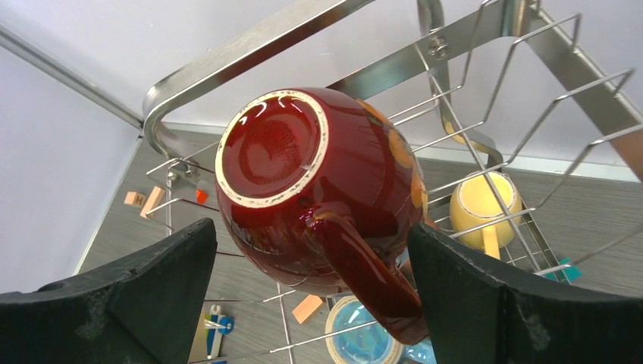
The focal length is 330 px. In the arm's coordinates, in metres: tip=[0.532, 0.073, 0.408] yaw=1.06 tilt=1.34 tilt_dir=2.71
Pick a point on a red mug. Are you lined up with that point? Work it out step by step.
Red mug: at (322, 197)
Spot straight below the gripper: (310, 225)
Gap right in the image ≈ 0.015 m
Gap up in the image ≈ 0.002 m
Image right, in the arm's axes = (cos(yaw), sin(yaw)) = (cos(1.06), sin(1.06)) = (0.489, 0.872)
Image up, in the arm's axes = (-sin(yaw), cos(yaw)) = (-0.872, 0.489)
Move = gap right * image right + gap up * image up = 0.015 * (0.489, 0.872) + 0.002 * (-0.872, 0.489) = (0.006, 0.014) m
New position = tip + move = (0.532, 0.073) + (0.006, 0.014) = (0.538, 0.087) m
Length of the move = sqrt(0.006^2 + 0.014^2) = 0.015 m
Lined up (within 0.02 m)? 0.015 < 0.02, so yes
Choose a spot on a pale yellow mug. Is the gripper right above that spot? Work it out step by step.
Pale yellow mug: at (474, 208)
Spot straight below the gripper: (310, 225)
Gap right in the image ≈ 0.097 m
Gap up in the image ≈ 0.082 m
Image right, in the arm's axes = (cos(yaw), sin(yaw)) = (cos(1.06), sin(1.06)) = (0.489, 0.872)
Image up, in the arm's axes = (-sin(yaw), cos(yaw)) = (-0.872, 0.489)
Move = gap right * image right + gap up * image up = 0.097 * (0.489, 0.872) + 0.082 * (-0.872, 0.489) = (-0.024, 0.125) m
New position = tip + move = (0.532, 0.073) + (-0.024, 0.125) = (0.508, 0.198) m
Length of the move = sqrt((-0.024)^2 + 0.125^2) = 0.127 m
Lined up (within 0.02 m)? 0.127 >= 0.02, so no
